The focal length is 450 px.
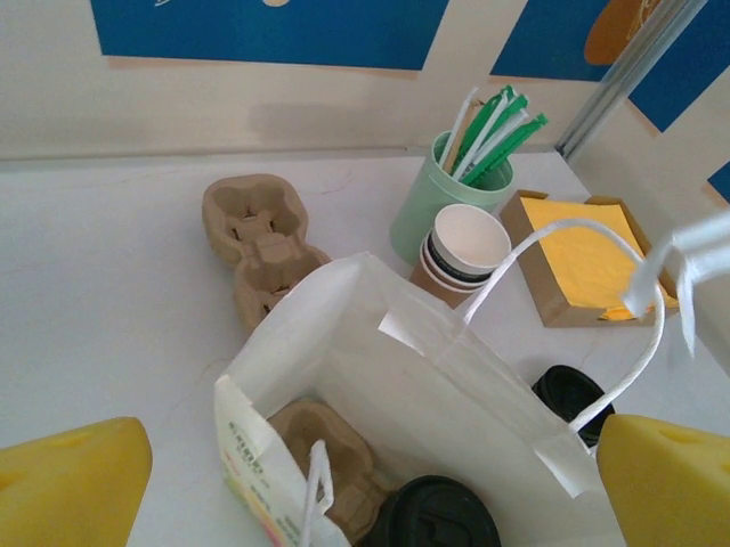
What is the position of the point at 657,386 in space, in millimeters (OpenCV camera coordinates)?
(397, 155, 604)

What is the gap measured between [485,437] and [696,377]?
51.9 cm

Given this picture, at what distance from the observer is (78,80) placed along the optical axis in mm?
513

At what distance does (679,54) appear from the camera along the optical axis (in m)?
0.722

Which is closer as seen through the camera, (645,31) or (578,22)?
(578,22)

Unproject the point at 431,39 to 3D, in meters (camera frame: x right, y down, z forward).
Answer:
(0.092, -0.328, 0.625)

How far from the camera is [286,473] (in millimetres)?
193

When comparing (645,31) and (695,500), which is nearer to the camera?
(695,500)

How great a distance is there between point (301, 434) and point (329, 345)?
0.129 metres

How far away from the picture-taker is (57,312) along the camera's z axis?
452mm

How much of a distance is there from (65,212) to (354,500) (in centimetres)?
45.4

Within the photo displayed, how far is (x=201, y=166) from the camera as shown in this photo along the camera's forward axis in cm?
61.5

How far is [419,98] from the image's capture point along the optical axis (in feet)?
2.320

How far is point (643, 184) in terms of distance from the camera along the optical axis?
0.800 meters

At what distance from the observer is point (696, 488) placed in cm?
6.7

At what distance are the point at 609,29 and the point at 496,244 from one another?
497mm

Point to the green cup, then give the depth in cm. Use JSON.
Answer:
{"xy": [427, 211], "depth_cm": 54.0}

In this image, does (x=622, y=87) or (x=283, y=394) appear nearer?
(x=283, y=394)
